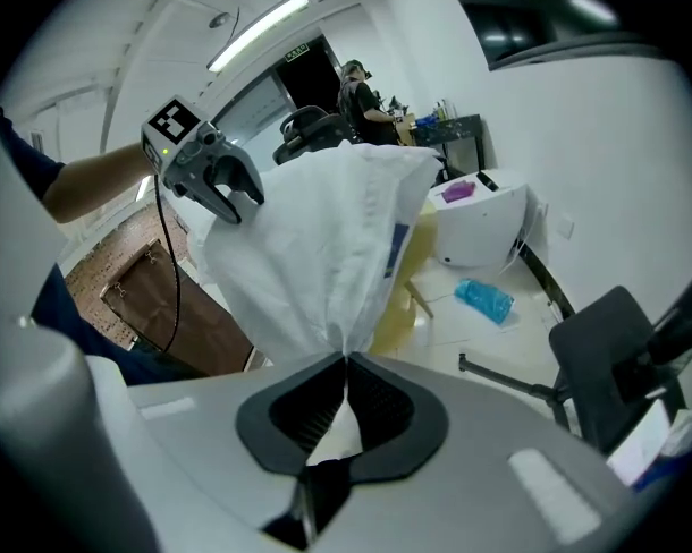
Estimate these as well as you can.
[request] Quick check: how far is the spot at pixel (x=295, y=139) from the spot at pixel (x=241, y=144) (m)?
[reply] Best guess: 2.996 m.
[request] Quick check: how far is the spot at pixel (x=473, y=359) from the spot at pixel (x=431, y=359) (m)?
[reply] Best guess: 0.199 m.
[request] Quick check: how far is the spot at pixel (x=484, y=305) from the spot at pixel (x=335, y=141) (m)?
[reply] Best guess: 1.121 m.
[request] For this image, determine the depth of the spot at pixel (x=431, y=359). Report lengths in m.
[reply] Approximately 0.748 m.
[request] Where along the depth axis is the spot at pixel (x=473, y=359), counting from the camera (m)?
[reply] The depth is 0.631 m.
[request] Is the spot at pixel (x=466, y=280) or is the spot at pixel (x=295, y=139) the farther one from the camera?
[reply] the spot at pixel (x=466, y=280)
